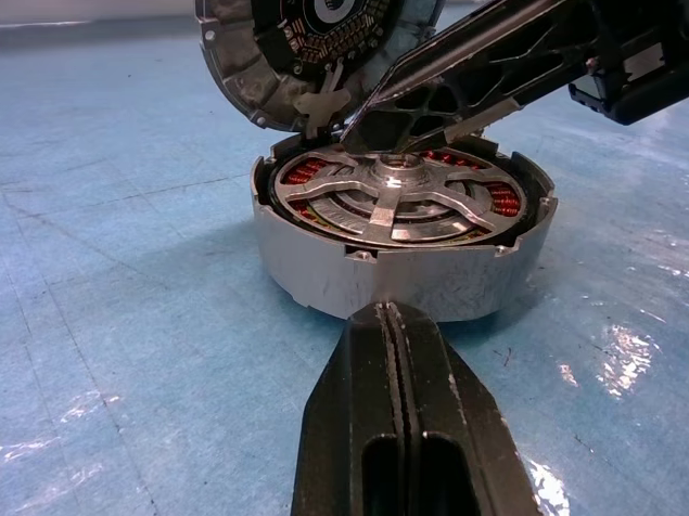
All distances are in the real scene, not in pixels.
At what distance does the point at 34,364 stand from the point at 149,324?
30 millimetres

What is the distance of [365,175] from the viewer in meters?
0.128

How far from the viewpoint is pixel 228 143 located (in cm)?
22.9

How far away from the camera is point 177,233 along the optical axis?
166 millimetres

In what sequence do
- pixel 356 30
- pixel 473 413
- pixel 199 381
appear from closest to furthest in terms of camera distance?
pixel 473 413 < pixel 199 381 < pixel 356 30

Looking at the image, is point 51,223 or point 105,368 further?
point 51,223

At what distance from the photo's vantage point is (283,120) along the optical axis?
5.51 inches

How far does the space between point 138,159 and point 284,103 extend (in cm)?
11.2

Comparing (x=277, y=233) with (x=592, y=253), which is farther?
(x=592, y=253)

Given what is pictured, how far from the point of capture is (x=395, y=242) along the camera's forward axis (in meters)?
0.104

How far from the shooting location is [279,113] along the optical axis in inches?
5.42

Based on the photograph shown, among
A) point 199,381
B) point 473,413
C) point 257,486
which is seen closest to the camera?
point 473,413

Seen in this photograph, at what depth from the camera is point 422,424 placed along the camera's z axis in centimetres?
6.0

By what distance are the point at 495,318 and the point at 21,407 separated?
0.132 m

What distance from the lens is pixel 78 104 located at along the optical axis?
26.0cm

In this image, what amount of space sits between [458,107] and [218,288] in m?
0.092

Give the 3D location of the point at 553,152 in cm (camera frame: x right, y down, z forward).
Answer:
(11.8, -6.0, 24.0)

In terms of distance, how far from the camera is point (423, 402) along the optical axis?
0.210ft

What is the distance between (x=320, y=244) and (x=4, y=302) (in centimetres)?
10.4

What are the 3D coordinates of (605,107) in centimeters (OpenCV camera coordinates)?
(7.0, -4.1, 11.4)

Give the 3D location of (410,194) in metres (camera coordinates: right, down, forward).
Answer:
(0.019, -0.018, 0.121)

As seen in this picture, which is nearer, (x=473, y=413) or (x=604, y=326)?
(x=473, y=413)

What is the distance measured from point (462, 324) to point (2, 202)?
0.623 ft
